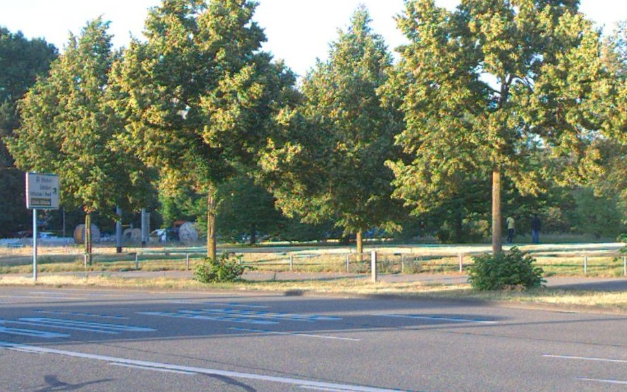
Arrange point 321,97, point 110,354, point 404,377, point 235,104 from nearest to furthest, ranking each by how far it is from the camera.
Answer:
point 404,377, point 110,354, point 235,104, point 321,97

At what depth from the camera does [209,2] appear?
33.6 metres

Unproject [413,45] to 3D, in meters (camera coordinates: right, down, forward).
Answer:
(2.40, -3.45, 26.76)

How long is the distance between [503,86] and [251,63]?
9.40 metres

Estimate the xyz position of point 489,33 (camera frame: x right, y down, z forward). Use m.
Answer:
(4.18, -3.65, 26.21)

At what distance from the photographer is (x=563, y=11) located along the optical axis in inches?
1100

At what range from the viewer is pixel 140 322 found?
19440mm

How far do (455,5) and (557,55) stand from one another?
2.74 metres

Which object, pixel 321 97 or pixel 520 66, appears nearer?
pixel 520 66

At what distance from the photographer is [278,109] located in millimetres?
34447

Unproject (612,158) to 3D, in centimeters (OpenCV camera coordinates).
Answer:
(880, -106, 3253)

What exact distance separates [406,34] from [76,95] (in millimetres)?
21171

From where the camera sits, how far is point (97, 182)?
45.1 meters

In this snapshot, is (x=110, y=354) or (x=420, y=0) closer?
(x=110, y=354)

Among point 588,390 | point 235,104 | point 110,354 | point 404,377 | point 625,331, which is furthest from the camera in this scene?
point 235,104

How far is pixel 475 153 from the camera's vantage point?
1133 inches

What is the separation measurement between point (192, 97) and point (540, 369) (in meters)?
22.8

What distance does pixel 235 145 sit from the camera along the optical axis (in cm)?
3337

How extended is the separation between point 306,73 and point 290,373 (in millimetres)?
29055

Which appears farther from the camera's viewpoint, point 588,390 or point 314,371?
point 314,371

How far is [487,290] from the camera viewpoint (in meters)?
27.6

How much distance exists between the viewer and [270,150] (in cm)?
3369

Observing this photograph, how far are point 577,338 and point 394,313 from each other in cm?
568
